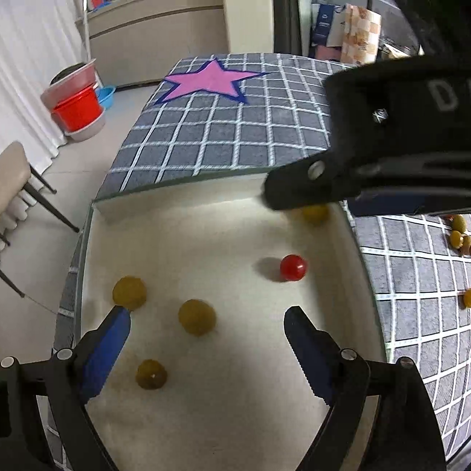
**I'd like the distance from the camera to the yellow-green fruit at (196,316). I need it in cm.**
14.0 cm.

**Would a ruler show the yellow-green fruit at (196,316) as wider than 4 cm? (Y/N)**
N

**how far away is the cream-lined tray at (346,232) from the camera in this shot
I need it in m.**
0.143 m or so.

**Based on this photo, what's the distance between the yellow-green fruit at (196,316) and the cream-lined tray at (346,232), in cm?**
They're about 12.4 cm apart.

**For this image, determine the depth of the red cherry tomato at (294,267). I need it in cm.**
Somewhere near 14.9 cm.

